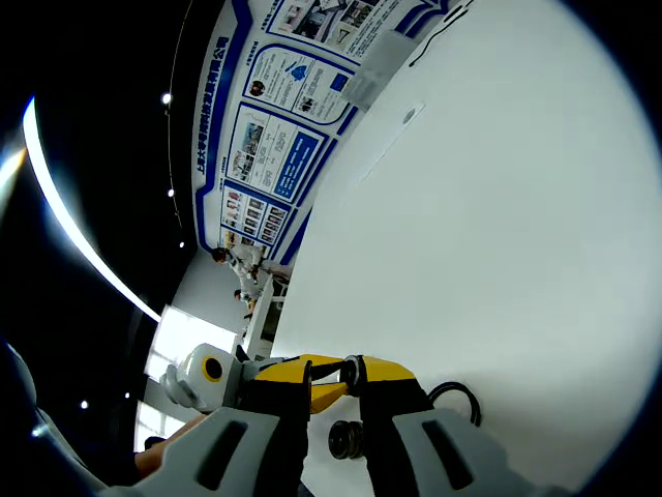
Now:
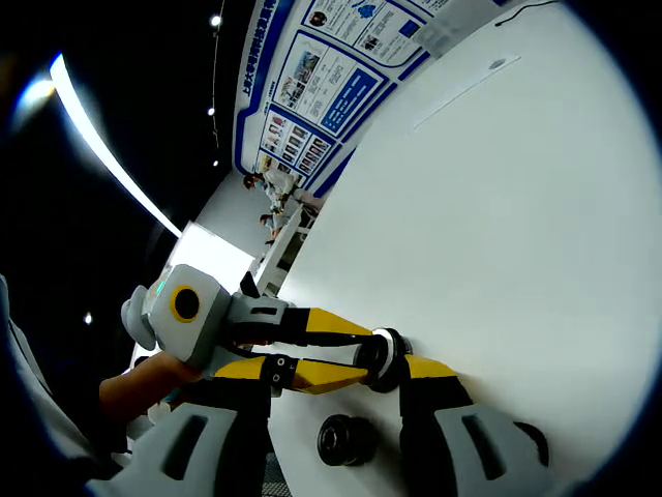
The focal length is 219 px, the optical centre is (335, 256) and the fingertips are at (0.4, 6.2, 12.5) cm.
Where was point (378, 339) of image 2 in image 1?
[349, 363]
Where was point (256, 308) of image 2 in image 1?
[262, 366]
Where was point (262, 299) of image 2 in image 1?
[264, 360]
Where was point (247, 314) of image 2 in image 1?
[257, 371]
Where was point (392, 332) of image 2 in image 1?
[358, 357]
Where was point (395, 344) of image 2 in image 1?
[359, 364]
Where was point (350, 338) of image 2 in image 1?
[330, 367]
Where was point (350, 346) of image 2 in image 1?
[332, 373]
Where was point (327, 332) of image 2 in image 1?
[315, 366]
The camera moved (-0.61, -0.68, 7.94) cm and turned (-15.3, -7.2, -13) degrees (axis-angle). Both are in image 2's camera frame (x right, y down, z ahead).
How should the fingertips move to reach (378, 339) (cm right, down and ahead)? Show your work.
Match in image 1: (349, 363)
Lens distortion: too large to triangulate
Estimated depth ≈ 13.5 cm
Right of the camera ≈ 2.8 cm
Down from the camera ≈ 5.4 cm
From the fingertips = (right, down, depth) − fingertips = (2.8, 5.4, 13.5) − (0.4, 6.2, 12.5) = (2.4, -0.8, 1.0) cm
Between the fingers? maybe
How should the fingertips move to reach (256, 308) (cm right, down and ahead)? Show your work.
Match in image 1: (262, 366)
Lens distortion: too large to triangulate
Estimated depth ≈ 16.8 cm
Right of the camera ≈ -6.5 cm
Down from the camera ≈ 4.2 cm
From the fingertips = (right, down, depth) − fingertips = (-6.5, 4.2, 16.8) − (0.4, 6.2, 12.5) = (-6.9, -2.0, 4.3) cm
Between the fingers? no
